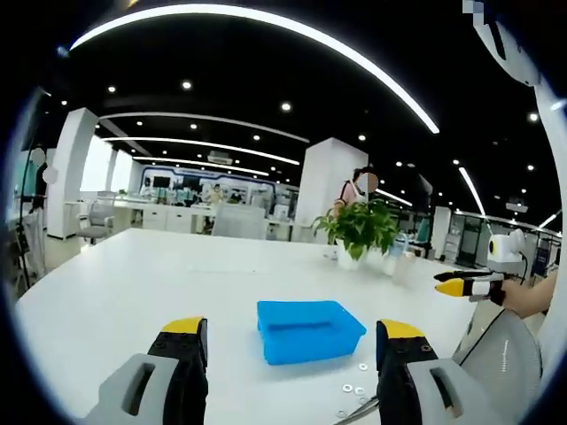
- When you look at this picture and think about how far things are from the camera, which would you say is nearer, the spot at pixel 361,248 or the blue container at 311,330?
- the blue container at 311,330
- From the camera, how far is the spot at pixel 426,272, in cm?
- 93.2 centimetres
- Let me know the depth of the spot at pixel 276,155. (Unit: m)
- 4.551 metres
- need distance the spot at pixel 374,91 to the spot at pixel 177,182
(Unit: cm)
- 510.5 centimetres
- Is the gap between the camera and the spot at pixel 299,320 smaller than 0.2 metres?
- no
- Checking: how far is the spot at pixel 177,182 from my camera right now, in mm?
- 4438 millimetres
